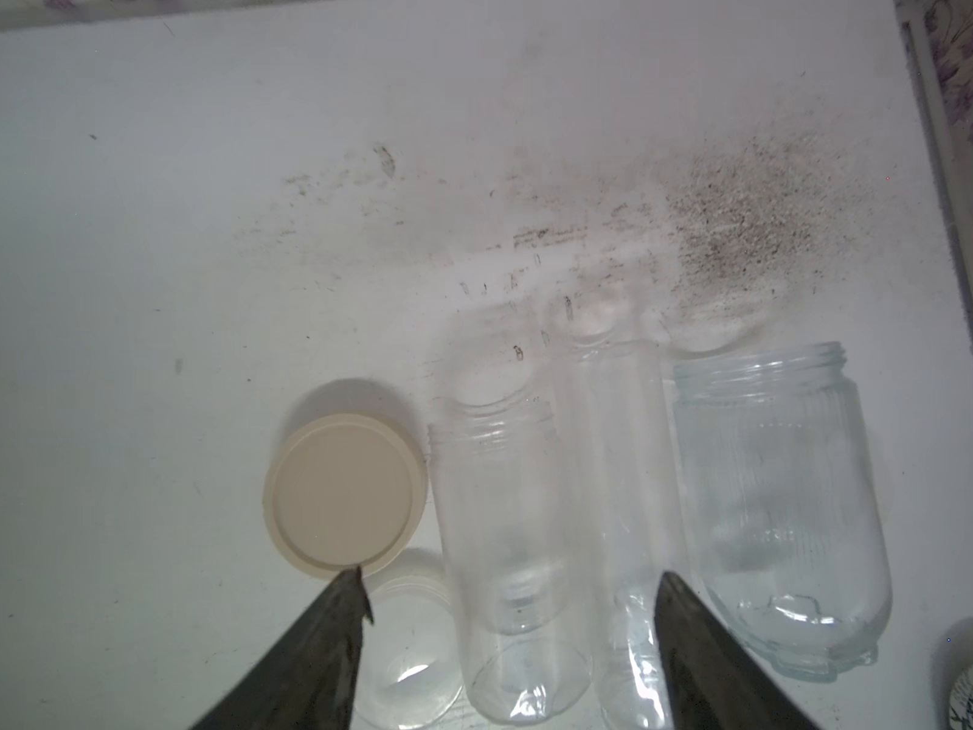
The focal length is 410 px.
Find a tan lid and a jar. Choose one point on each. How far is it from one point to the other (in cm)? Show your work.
Tan lid: at (347, 477), depth ≈ 21.8 cm
Jar: at (509, 528), depth ≈ 23.3 cm
Offset in the image plane ≈ 9.2 cm
Depth offset = 23.3 - 21.8 = 1.5 cm
Distance = √(offset in the image plane² + depth offset²) = √(9.2² + 1.5²) = 9.3 cm
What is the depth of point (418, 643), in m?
0.226
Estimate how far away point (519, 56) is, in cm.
25.3
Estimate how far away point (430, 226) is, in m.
0.241
